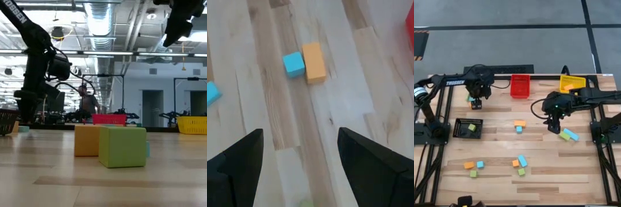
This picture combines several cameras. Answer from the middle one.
Would the hand remain short of the blue cube at (293, 64) following a 40 centimeters forward move along its axis? Answer yes or no. -> no
Would the hand remain short of the orange bar at (314, 62) following a 39 centimeters forward move along its axis? Answer yes or no. -> no
Is the gripper lined up with the blue cube at (293, 64) to within 3 centimeters? Answer yes or no. -> yes
What lateral offset do the fingertips have to make up to be aligned with the orange bar at (314, 62) (cm)? Answer in a sentence. -> The lateral offset of the orange bar at (314, 62) from the gripper fingertips is 3.8 centimeters right.
